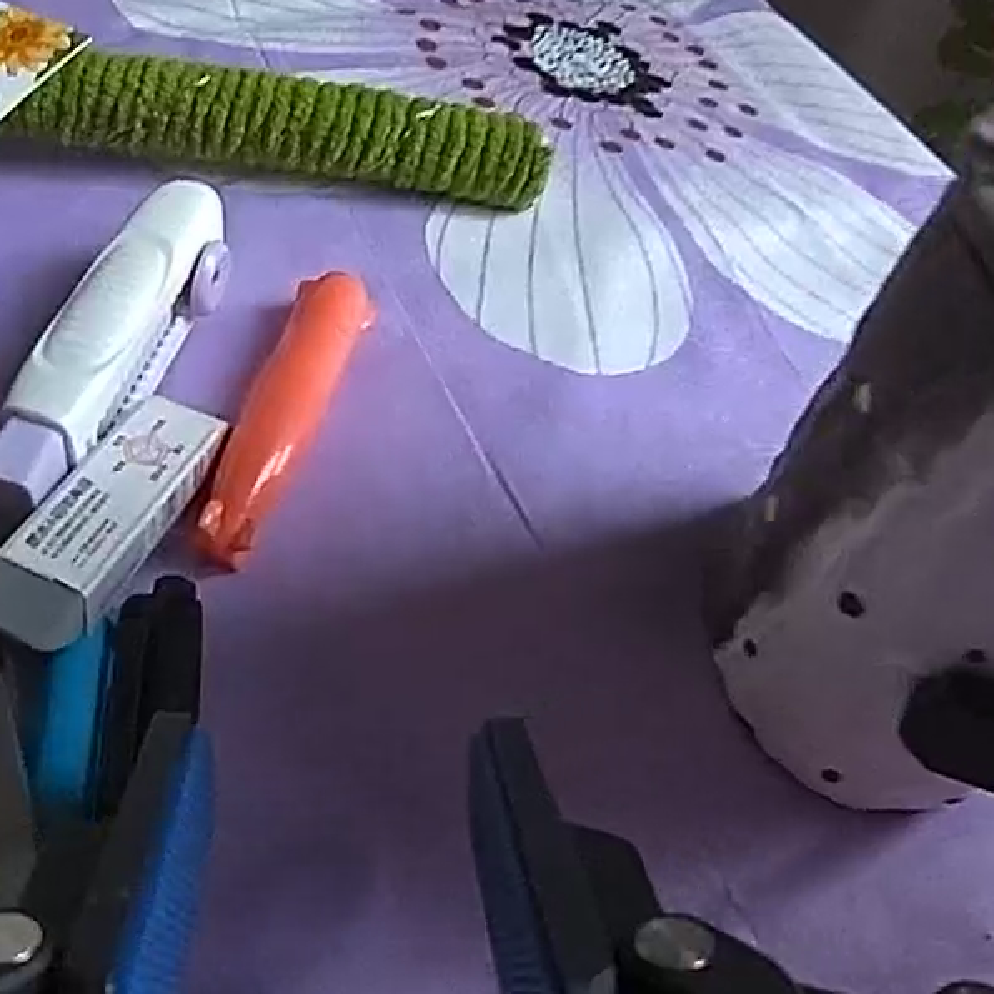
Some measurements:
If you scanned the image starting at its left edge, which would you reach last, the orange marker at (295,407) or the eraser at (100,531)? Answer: the orange marker
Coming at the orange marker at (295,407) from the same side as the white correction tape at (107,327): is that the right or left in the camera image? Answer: left
